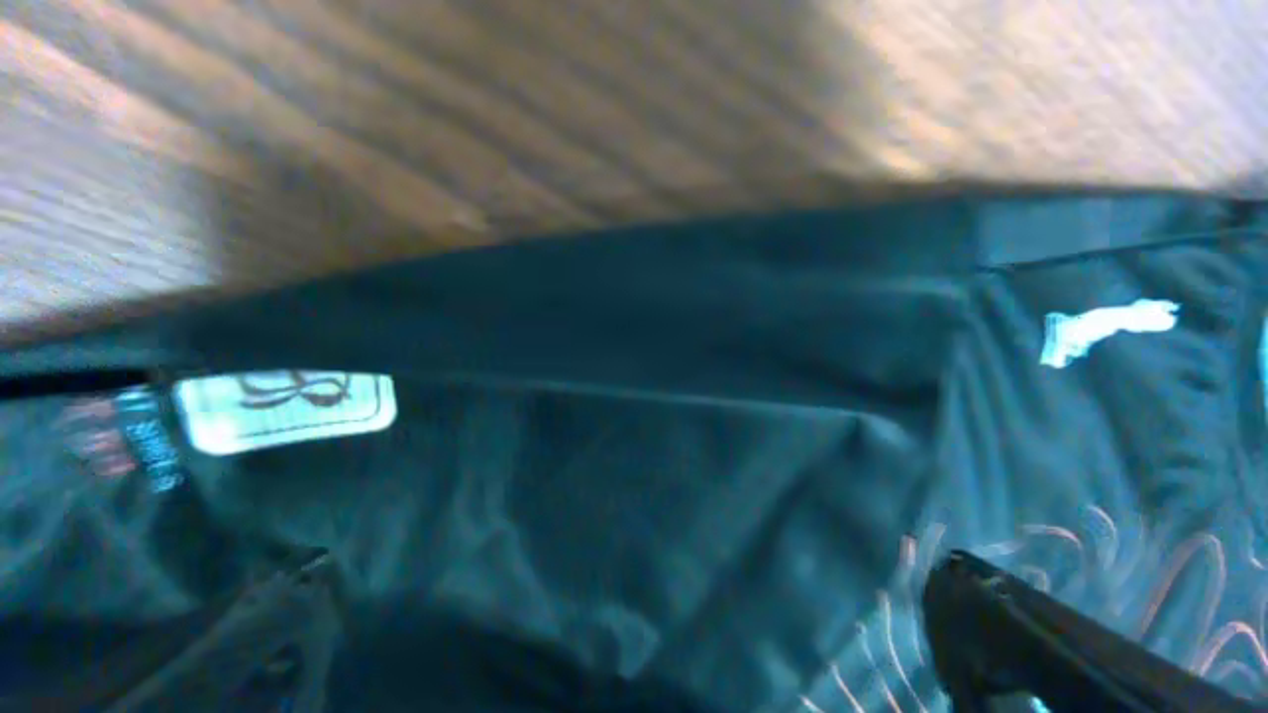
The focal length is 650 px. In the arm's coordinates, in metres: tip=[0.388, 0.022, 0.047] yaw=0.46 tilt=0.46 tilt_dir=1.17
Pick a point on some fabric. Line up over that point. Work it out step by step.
Fabric: at (738, 408)
Going straight down, the gripper lands at: (546, 467)
Gap right in the image ≈ 0.049 m
Gap up in the image ≈ 0.010 m
Image right, in the arm's axes = (cos(yaw), sin(yaw)) = (cos(0.46), sin(0.46)) = (0.896, 0.444)
Image up, in the arm's axes = (-sin(yaw), cos(yaw)) = (-0.444, 0.896)
Move = gap right × image right + gap up × image up = 0.049 × (0.896, 0.444) + 0.010 × (-0.444, 0.896) = (0.039, 0.031) m
New position = tip + move = (0.388, 0.022) + (0.039, 0.031) = (0.427, 0.053) m
Distance to move = √(0.039² + 0.031²) = 0.050 m
Already lined up (within 0.02 m)? 0.050 ≥ 0.02, so no
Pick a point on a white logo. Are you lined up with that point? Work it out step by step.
White logo: at (1076, 329)
Going straight down, the gripper lands at: (546, 467)
Gap right in the image ≈ 0.165 m
Gap up in the image ≈ 0.027 m
Image right, in the arm's axes = (cos(yaw), sin(yaw)) = (cos(0.46), sin(0.46)) = (0.896, 0.444)
Image up, in the arm's axes = (-sin(yaw), cos(yaw)) = (-0.444, 0.896)
Move = gap right × image right + gap up × image up = 0.165 × (0.896, 0.444) + 0.027 × (-0.444, 0.896) = (0.136, 0.097) m
New position = tip + move = (0.388, 0.022) + (0.136, 0.097) = (0.524, 0.119) m
Distance to move = √(0.136² + 0.097²) = 0.167 m
Lined up (within 0.02 m)? 0.167 ≥ 0.02, so no
